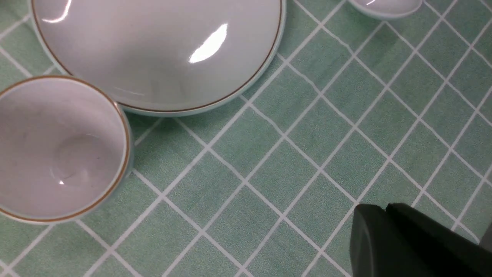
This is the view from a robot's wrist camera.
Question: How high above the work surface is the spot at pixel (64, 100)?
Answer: It's 5.3 cm up.

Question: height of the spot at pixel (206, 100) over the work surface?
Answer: Its height is 1.7 cm.

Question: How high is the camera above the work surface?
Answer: The camera is at 25.4 cm.

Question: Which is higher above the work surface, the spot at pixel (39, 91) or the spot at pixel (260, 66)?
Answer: It's the spot at pixel (39, 91).

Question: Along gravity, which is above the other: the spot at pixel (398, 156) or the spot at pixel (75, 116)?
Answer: The spot at pixel (75, 116) is higher.

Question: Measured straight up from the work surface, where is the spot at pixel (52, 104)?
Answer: It's 4.9 cm up.

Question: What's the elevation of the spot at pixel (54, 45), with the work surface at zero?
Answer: It's 1.9 cm up.

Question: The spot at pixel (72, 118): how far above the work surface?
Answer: Its height is 2.8 cm.

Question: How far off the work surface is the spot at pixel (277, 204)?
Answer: Its height is 0.0 cm.

